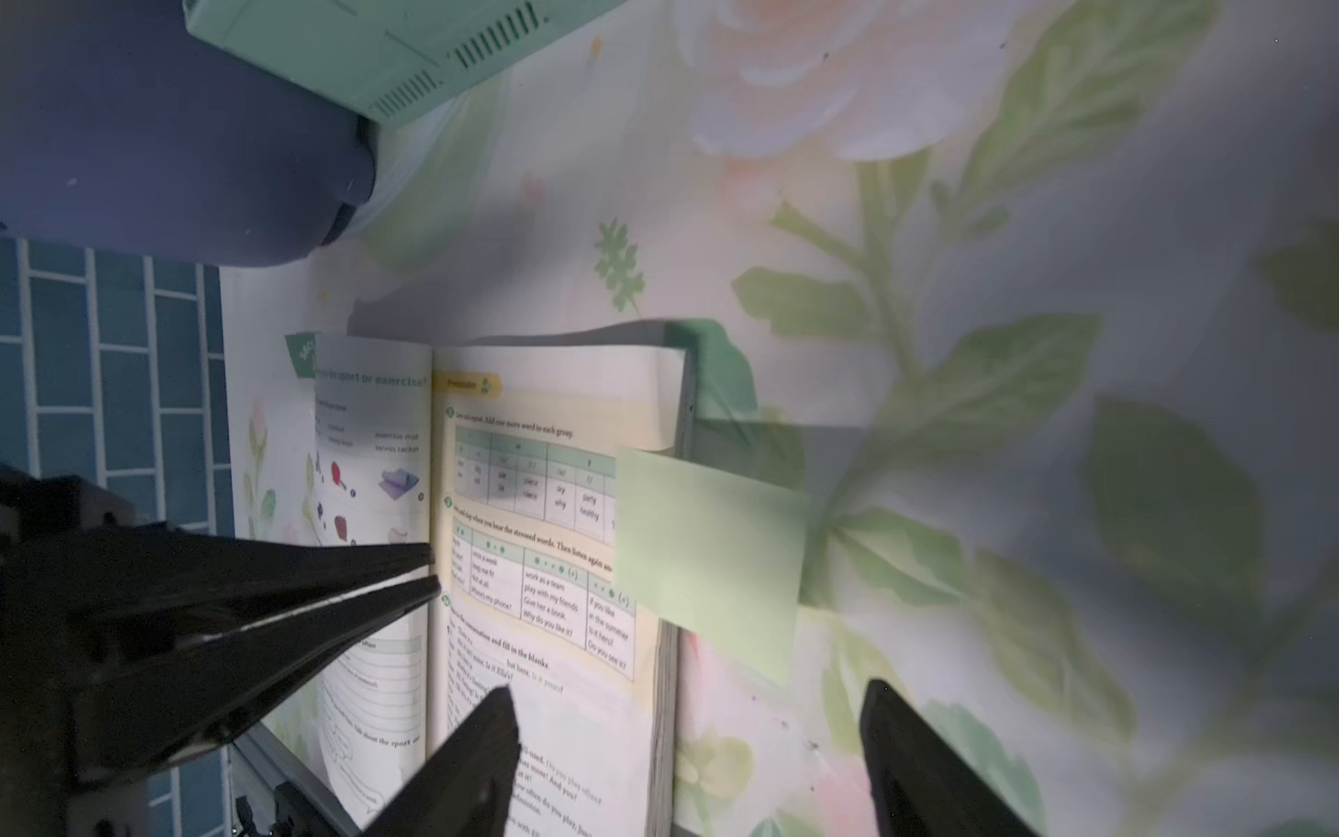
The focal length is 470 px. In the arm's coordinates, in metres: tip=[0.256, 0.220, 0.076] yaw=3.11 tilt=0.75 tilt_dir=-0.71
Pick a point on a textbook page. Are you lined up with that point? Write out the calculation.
Textbook page: pixel (537, 413)
Spot straight below the gripper: (788, 605)
Offset right in the picture ≈ -0.114 m
Offset up in the picture ≈ 0.052 m
Picture right, in the arm's axes = (cos(yaw), sin(yaw)) = (cos(3.11), sin(3.11)) = (-1.000, 0.032)
Picture up, in the arm's axes = (-sin(yaw), cos(yaw)) = (-0.032, -1.000)
Move = offset right × picture right + offset up × picture up = -0.114 × (-1.000, 0.032) + 0.052 × (-0.032, -1.000) = (0.112, -0.056) m
New position = tip + move = (0.256, 0.220) + (0.112, -0.056) = (0.368, 0.164) m
Distance to move = √(0.112² + (-0.056)²) = 0.125 m
Lined up (within 0.02 m)? 0.125 ≥ 0.02, so no
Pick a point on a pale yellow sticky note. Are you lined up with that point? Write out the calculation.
Pale yellow sticky note: pixel (708, 545)
Spot straight below the gripper: (788, 605)
Offset right in the picture ≈ -0.027 m
Offset up in the picture ≈ 0.013 m
Picture right, in the arm's axes = (cos(yaw), sin(yaw)) = (cos(3.11), sin(3.11)) = (-1.000, 0.032)
Picture up, in the arm's axes = (-sin(yaw), cos(yaw)) = (-0.032, -1.000)
Move = offset right × picture right + offset up × picture up = -0.027 × (-1.000, 0.032) + 0.013 × (-0.032, -1.000) = (0.027, -0.014) m
New position = tip + move = (0.256, 0.220) + (0.027, -0.014) = (0.283, 0.206) m
Distance to move = √(0.027² + (-0.014)²) = 0.030 m
Lined up (within 0.02 m)? 0.030 ≥ 0.02, so no
